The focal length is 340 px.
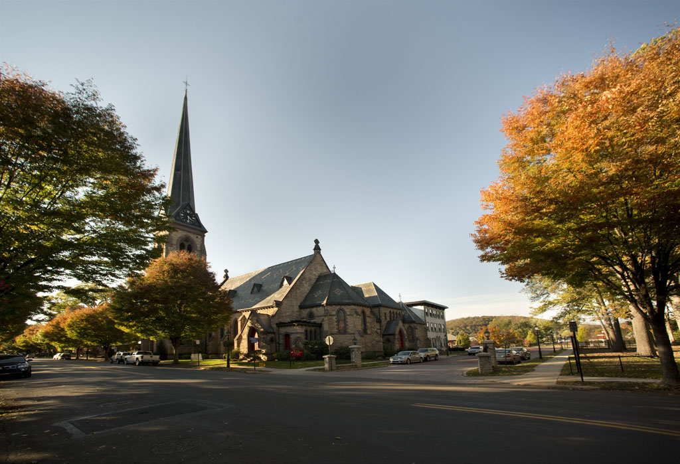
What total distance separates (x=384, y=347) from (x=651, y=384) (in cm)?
3334

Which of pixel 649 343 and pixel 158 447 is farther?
pixel 649 343

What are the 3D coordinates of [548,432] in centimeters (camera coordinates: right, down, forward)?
(401, 387, 662)

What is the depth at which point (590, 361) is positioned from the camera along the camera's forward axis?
83.3 feet

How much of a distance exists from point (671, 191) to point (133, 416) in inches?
670

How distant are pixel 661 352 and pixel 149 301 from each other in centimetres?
3812

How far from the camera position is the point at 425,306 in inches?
2916

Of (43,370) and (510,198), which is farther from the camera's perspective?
(43,370)

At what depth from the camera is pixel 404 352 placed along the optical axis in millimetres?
33375

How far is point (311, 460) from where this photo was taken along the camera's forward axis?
17.4 feet

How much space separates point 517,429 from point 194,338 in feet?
123

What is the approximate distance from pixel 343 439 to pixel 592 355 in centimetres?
3578

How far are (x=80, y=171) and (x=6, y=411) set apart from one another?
7.98m

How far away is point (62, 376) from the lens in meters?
23.0

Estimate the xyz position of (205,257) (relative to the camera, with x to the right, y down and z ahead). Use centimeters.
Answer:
(-2041, 383, 5209)

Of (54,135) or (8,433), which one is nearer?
(8,433)

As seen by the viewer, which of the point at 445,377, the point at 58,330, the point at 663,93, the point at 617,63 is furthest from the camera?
the point at 58,330

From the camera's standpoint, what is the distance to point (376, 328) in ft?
143

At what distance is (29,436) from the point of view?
24.8 feet

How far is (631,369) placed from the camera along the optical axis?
18.1 metres

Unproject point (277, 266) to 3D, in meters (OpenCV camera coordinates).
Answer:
(-9.35, 5.15, 51.16)

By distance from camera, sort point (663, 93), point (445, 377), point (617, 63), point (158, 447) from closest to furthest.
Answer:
point (158, 447) → point (663, 93) → point (617, 63) → point (445, 377)

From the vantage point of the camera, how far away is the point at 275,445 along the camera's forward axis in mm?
6121
